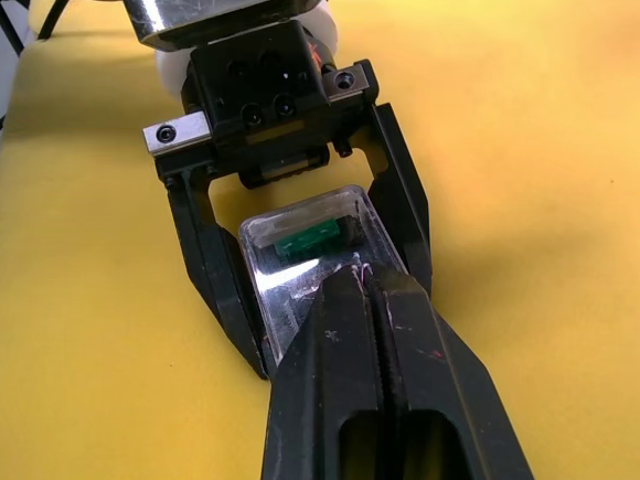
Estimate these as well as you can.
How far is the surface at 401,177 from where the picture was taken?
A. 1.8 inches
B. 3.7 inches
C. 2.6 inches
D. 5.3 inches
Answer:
D. 5.3 inches
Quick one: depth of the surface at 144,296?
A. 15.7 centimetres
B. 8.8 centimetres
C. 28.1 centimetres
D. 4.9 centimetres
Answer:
A. 15.7 centimetres
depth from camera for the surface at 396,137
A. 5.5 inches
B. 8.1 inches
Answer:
A. 5.5 inches
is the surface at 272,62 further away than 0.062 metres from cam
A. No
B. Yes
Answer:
B. Yes
